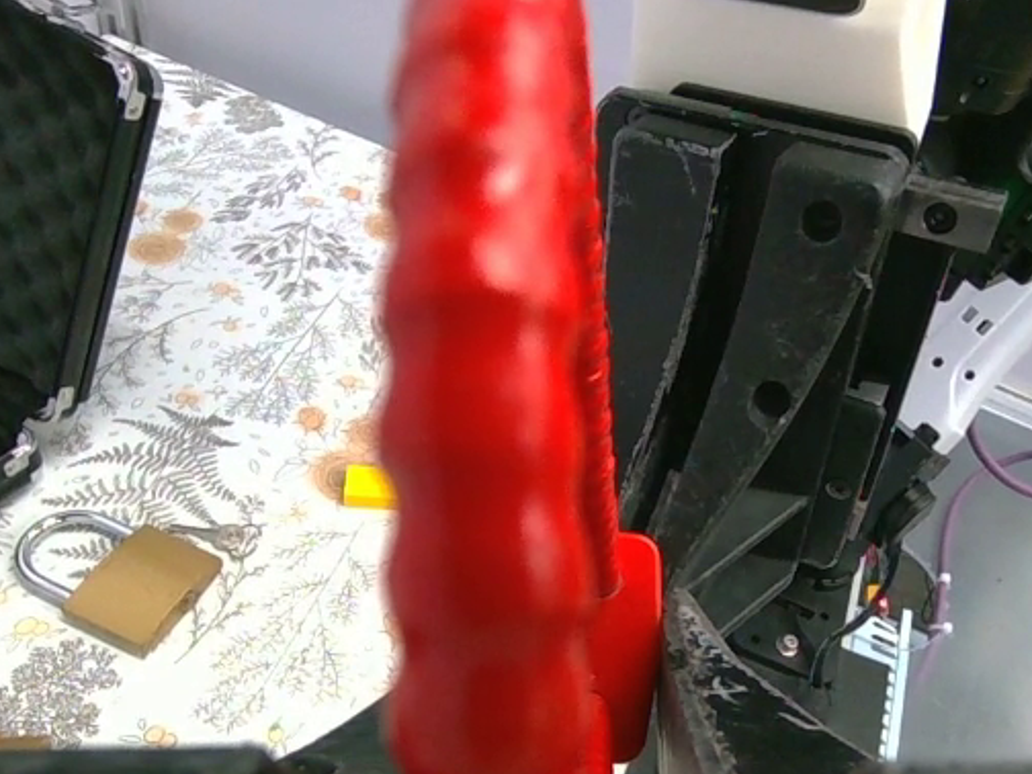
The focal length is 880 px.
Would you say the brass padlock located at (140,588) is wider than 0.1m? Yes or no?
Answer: No
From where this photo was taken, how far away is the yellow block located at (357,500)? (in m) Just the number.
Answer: 0.558
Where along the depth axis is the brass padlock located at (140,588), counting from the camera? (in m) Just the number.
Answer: 0.474
